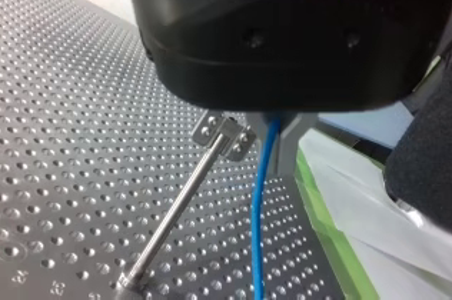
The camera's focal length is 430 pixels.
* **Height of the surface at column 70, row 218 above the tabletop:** 0.0 centimetres
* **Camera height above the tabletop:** 18.7 centimetres
